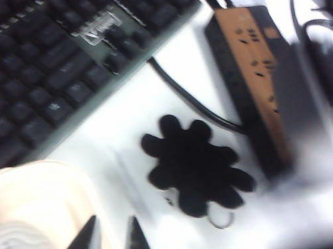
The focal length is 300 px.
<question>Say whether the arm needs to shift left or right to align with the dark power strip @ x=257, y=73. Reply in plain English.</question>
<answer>The side of the gripper that the dark power strip @ x=257, y=73 is on is the right.</answer>
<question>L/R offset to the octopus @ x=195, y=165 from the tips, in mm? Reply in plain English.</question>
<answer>The left/right gap between the gripper fingers and the octopus @ x=195, y=165 measures 49 millimeters to the right.</answer>
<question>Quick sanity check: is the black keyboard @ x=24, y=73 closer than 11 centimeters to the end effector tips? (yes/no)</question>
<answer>no</answer>
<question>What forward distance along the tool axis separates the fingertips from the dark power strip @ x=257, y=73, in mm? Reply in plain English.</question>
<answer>The remaining forward travel before the fingers are even with the dark power strip @ x=257, y=73 is 219 millimeters.</answer>
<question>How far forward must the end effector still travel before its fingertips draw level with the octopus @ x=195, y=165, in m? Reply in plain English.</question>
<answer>In the gripper's forward direction, the gap from the tips to the octopus @ x=195, y=165 measures 0.12 meters.</answer>
